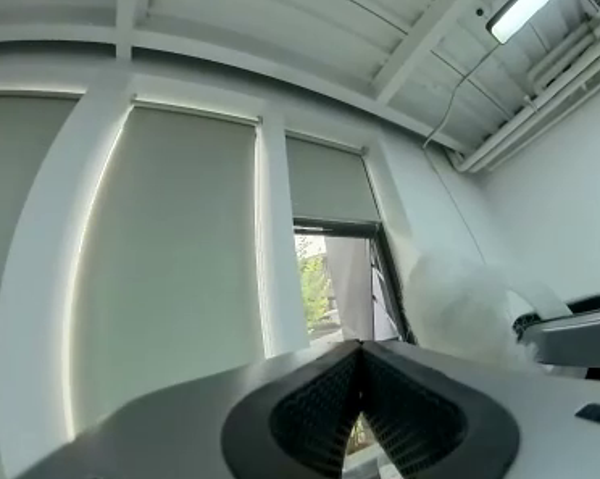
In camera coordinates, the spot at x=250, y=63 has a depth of 1.2 m.
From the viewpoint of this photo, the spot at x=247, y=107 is 1.4 m away.
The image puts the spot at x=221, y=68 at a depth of 1.3 m.
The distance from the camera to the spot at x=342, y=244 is 1.8 m.
